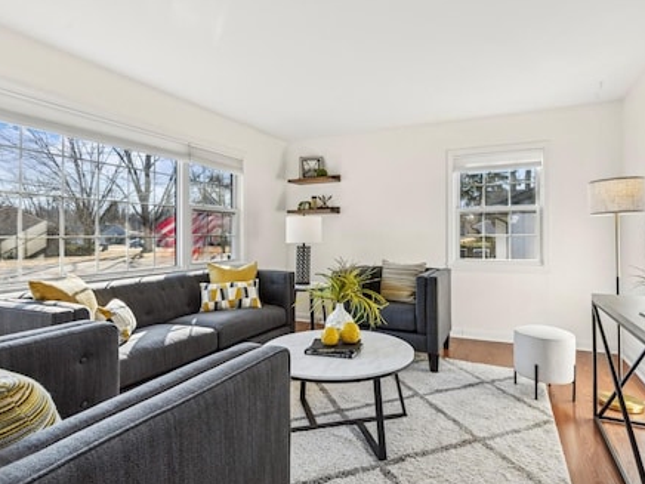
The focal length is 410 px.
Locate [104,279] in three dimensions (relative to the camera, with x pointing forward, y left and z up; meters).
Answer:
(3.29, 1.71, -0.29)

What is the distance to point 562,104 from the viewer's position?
12.0 ft

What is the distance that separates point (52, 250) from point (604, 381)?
164 inches

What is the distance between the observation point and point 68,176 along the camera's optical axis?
3.12 metres

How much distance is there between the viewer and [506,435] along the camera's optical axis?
2.14 metres

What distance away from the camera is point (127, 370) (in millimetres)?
2295

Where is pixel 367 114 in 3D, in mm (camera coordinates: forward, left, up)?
(4115, -474, 1306)

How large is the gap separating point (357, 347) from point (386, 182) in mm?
2678

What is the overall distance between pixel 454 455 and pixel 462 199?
2.94 m

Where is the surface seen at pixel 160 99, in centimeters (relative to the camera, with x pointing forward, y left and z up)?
(354, 138, 122)

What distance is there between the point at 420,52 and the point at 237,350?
240 cm

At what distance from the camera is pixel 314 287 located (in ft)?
8.85

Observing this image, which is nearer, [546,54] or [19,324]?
[19,324]

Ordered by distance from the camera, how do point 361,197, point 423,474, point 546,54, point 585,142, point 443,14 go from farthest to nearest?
point 361,197, point 585,142, point 546,54, point 443,14, point 423,474

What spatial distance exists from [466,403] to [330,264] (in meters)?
2.68

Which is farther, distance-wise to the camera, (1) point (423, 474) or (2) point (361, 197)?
(2) point (361, 197)

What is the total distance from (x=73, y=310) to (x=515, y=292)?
3.72 metres

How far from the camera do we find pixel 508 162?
4.06m

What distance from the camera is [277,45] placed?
2.64 meters

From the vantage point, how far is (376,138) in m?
4.70

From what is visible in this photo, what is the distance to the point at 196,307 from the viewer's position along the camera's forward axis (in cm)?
356

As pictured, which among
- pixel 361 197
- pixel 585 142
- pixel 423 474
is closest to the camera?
pixel 423 474

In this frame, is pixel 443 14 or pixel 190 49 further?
pixel 190 49
